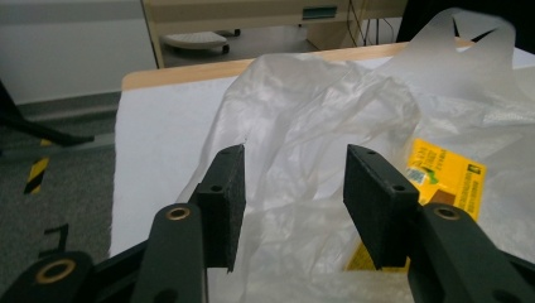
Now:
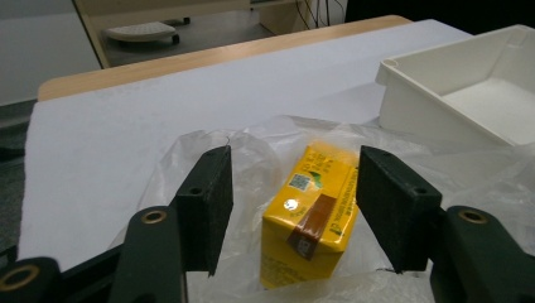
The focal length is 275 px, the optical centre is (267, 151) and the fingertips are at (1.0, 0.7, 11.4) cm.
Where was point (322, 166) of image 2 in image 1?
[435, 161]
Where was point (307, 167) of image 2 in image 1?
[420, 162]
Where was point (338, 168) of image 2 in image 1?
[451, 164]
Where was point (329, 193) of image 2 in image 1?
[447, 189]
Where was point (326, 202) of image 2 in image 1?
[444, 199]
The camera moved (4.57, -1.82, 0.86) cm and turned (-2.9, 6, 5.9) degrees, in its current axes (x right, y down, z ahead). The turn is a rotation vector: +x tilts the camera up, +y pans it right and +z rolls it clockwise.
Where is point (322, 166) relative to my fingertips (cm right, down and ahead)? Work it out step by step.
In image 1: (435, 161)
Lens distortion: small
With the camera's turn undone = (435, 161) rotated by (2.9, -6, -5.9) degrees = (397, 132)
Disparity in x = 397 - 322 = 75 px
Pixels from centre = 397 - 267 = 130 px
Depth = (focal length * move right - pixels from centre * move ahead) / disparity = (275 * 4.57 - 130 * 0.86) / 75 = (1256.75 - 111.8) / 75 = 1144.95 / 75 = 15.3 cm
Right of the camera = (x - centre x) * depth / focal length = (322 - 267) * 15.3 / 275 = 3.1 cm
Down from the camera = (y - centre y) * depth / focal length = (166 - 151) * 15.3 / 275 = 0.8 cm
From the fingertips = (right, down, depth) - fingertips = (3.1, 0.8, 15.3) - (1.0, 0.7, 11.4) = (2.1, 0.1, 3.9) cm
Would closing now pinch that exact spot? no
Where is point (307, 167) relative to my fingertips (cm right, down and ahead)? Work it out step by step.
In image 1: (420, 162)
Lens distortion: small
With the camera's turn undone = (420, 162) rotated by (2.9, -6, -5.9) degrees = (384, 134)
Disparity in x = 384 - 307 = 77 px
Pixels from centre = 384 - 267 = 117 px
Depth = (focal length * move right - pixels from centre * move ahead) / disparity = (275 * 4.57 - 117 * 0.86) / 77 = (1256.75 - 100.62) / 77 = 1156.13 / 77 = 15.0 cm
Right of the camera = (x - centre x) * depth / focal length = (307 - 267) * 15.0 / 275 = 2.2 cm
Down from the camera = (y - centre y) * depth / focal length = (167 - 151) * 15.0 / 275 = 0.9 cm
From the fingertips = (right, down, depth) - fingertips = (2.2, 0.9, 15.0) - (1.0, 0.7, 11.4) = (1.2, 0.2, 3.6) cm
Would closing now pinch that exact spot? no
